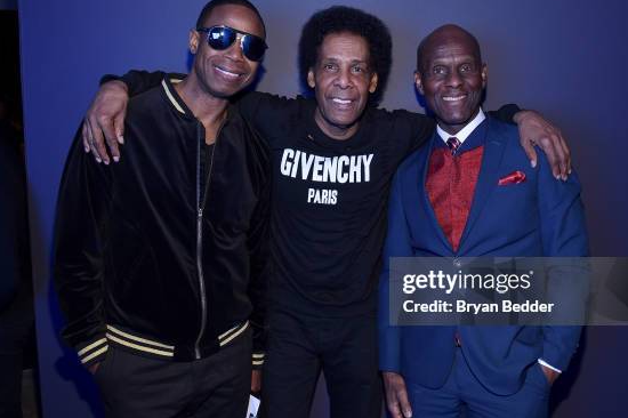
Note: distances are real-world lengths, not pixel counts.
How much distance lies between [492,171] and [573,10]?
140cm

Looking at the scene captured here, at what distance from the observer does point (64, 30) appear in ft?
9.99

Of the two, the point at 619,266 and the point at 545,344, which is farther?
the point at 619,266

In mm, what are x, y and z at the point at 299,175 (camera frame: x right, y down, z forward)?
(-69, -164, 2637)

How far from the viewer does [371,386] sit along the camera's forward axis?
2.72 m

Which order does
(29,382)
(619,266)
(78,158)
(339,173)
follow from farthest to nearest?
(29,382), (619,266), (339,173), (78,158)

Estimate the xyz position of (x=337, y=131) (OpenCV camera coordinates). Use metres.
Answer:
(0.12, -0.38, 2.70)

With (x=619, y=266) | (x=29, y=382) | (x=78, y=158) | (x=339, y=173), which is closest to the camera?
(x=78, y=158)

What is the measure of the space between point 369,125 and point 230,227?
35.3 inches

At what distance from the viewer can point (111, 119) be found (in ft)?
7.22

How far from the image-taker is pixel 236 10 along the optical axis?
7.61ft

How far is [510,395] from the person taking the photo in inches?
90.1

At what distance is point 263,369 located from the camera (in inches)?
108

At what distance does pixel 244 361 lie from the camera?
2.51 metres

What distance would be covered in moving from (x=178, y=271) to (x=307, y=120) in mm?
1002

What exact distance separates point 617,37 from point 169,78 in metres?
2.53

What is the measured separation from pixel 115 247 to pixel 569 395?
2848 mm

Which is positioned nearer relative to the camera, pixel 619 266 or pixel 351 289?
pixel 351 289

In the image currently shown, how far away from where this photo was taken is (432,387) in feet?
7.87

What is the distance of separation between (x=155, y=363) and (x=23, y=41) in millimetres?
1994

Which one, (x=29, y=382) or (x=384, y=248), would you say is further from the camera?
(x=29, y=382)

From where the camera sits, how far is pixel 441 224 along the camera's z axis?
7.95ft

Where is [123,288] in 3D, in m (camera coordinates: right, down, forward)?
(-0.80, 0.33, 2.29)
